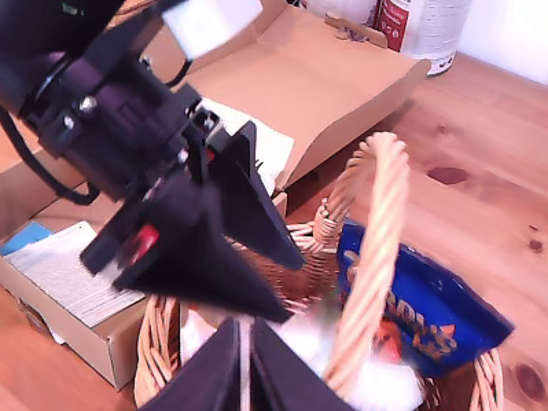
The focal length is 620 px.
pixel column 298, row 32 camera distance (centimetres): 74
larger camera distance pixel column 85, row 134 or pixel column 234, row 171: pixel column 234, row 171
camera range to pixel column 381, row 294 (centimetres): 24
depth difference (pixel column 415, row 175 farther than pixel column 17, row 323) (centimetres): 17
viewer distance to pixel column 69, row 364 (centimetres): 48
